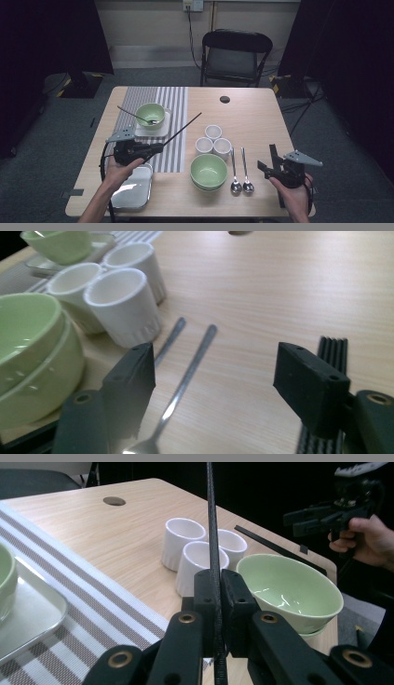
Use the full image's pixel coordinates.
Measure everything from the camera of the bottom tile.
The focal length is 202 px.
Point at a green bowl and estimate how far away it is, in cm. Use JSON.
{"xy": [291, 589], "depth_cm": 28.9}
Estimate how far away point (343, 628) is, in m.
1.366
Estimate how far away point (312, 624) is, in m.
0.197
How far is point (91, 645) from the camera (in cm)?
20.9
